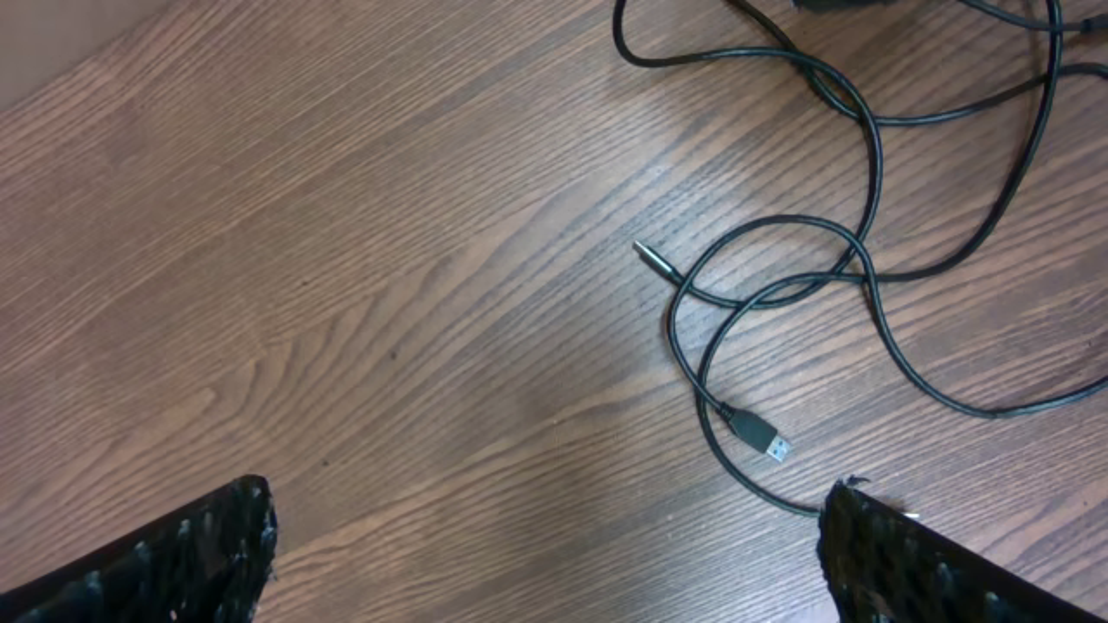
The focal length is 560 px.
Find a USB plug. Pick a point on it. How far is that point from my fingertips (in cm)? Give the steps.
Where the fingertips would meet: pixel (550, 511), depth: about 9.5 cm
USB plug: pixel (752, 430), depth: about 32.0 cm
Forward = object depth - fingertip depth = 32.0 - 9.5 = 22.5 cm
Right of the fingertips: about 11.3 cm
Down from the fingertips: about 3.3 cm
Distance = sqrt(forward^2 + right^2 + down^2) = sqrt(22.5^2 + 11.3^2 + 3.3^2) = 25.4 cm
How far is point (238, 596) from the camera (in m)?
0.084
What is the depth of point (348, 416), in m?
0.363
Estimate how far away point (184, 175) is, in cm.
38.7
